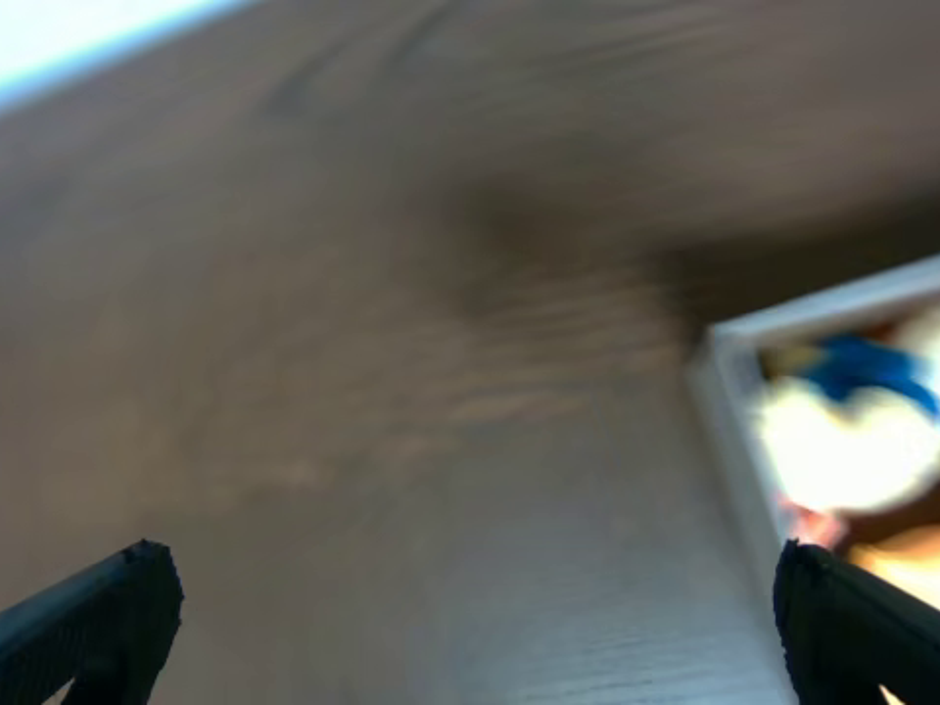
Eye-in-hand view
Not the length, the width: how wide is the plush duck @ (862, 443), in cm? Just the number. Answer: 8.4
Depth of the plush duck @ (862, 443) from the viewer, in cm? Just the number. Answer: 31.0
